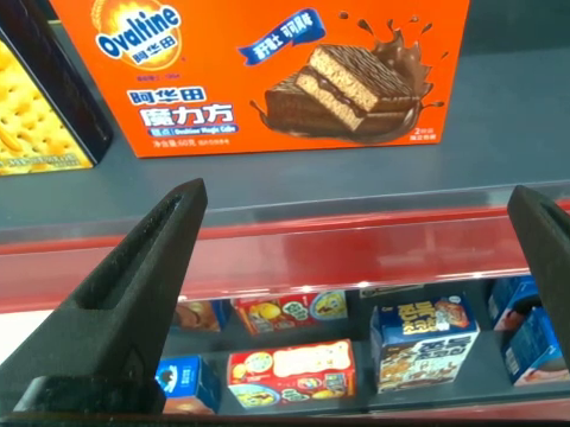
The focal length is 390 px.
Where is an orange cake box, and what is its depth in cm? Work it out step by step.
Pixel: (304, 373)
Opposite edges: (227, 382), (354, 367)
Size in the image = sqrt((354 - 227)**2 + (382 - 367)**2) = 128 px
Real size ~ 14.0 cm
Depth = focal length * real size / size in the image = 390 * 14.0 / 128 = 42.7 cm
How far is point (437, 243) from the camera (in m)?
0.184
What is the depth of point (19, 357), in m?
0.067
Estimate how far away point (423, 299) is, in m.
0.412
